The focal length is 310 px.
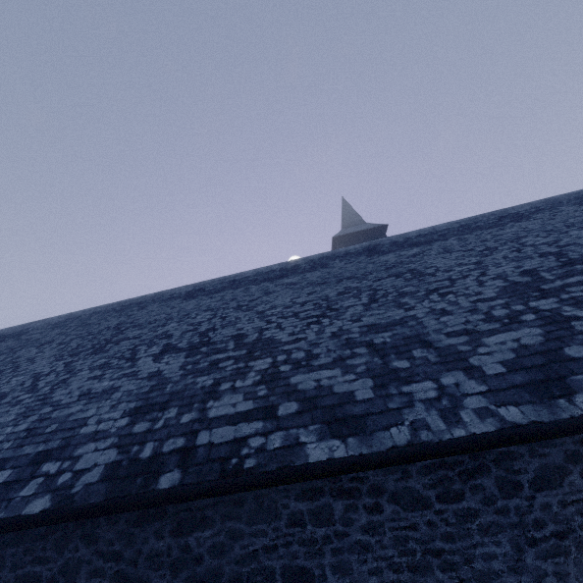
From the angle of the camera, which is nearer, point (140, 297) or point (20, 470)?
point (20, 470)

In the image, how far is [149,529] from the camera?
14.1ft

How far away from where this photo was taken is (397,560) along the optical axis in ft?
12.6

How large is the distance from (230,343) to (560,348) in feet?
20.6

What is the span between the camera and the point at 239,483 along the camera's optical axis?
13.6ft

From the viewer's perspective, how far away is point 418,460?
13.0 feet

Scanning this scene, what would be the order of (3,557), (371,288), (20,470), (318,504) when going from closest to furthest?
(318,504)
(3,557)
(20,470)
(371,288)

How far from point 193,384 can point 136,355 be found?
2784 millimetres

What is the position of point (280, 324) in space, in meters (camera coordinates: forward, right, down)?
(8.06, -0.30, 0.84)

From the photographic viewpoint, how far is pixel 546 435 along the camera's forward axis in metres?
3.86

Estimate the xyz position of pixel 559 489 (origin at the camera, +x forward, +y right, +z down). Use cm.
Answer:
(383, 315, 232)

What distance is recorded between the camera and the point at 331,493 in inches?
163

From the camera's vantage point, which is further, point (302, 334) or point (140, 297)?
point (140, 297)

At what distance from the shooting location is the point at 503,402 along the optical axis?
432cm

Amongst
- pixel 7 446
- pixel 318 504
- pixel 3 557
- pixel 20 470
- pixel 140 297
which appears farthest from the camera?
pixel 140 297

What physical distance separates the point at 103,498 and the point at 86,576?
3.13ft

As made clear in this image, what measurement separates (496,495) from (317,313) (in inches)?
196

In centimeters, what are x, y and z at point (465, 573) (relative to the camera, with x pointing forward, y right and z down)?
(370, 198, 321)

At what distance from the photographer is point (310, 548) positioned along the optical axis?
3987 mm

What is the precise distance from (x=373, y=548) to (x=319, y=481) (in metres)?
0.92

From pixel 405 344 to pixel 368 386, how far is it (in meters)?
1.34

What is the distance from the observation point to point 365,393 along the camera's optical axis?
5.07 m

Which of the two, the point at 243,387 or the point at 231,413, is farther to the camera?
the point at 243,387
